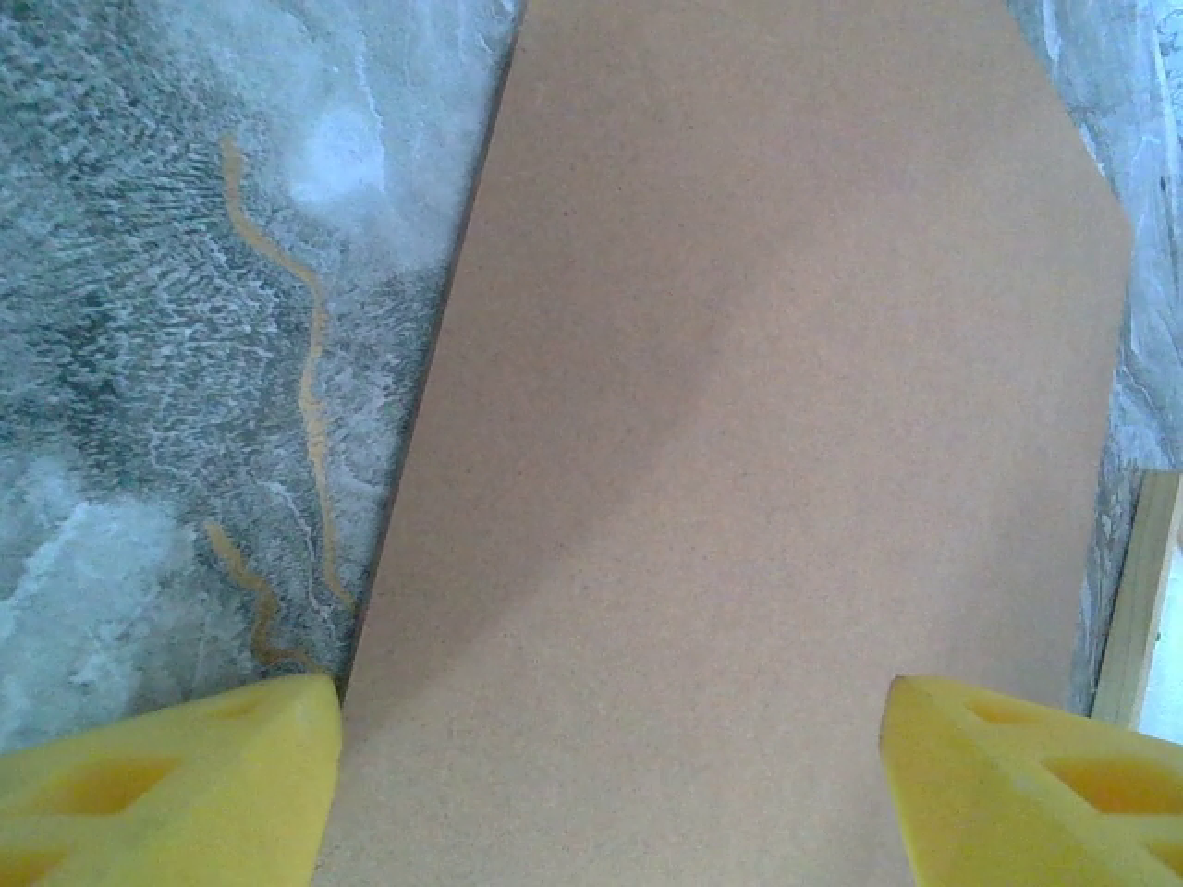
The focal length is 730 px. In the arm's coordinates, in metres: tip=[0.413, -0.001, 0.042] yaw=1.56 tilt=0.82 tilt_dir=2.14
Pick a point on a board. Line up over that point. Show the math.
Board: at (740, 370)
Where the gripper would land: (497, 665)
Error right in the picture ≈ 0.057 m
Error up in the picture ≈ 0.048 m
Picture right, in the arm's axes = (cos(yaw), sin(yaw)) = (cos(1.56), sin(1.56)) = (0.011, 1.000)
Picture up, in the arm's axes = (-sin(yaw), cos(yaw)) = (-1.000, 0.011)
Move = error right · picture right + error up · picture up = 0.057 · (0.011, 1.000) + 0.048 · (-1.000, 0.011) = (-0.047, 0.058) m
Target = tip + move = (0.413, -0.001) + (-0.047, 0.058) = (0.366, 0.057) m
Distance to move = √((-0.047)² + 0.058²) = 0.075 m
Lined up before the move (within 0.02 m)? 0.075 ≥ 0.02, so no
